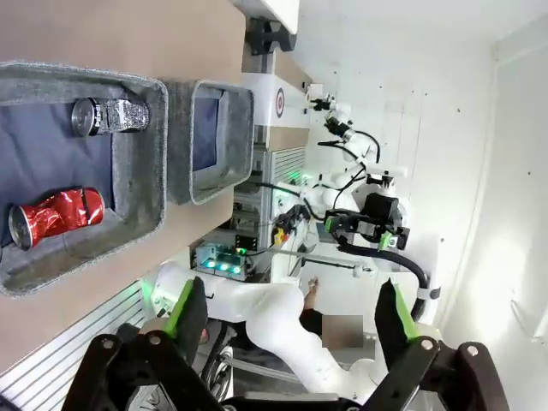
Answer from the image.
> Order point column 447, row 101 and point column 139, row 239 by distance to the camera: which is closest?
point column 139, row 239
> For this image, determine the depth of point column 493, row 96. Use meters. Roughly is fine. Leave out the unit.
2.2
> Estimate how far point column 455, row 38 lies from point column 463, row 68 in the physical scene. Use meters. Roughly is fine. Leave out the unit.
0.3
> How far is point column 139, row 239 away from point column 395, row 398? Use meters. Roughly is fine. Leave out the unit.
0.4
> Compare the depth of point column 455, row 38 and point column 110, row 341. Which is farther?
point column 455, row 38
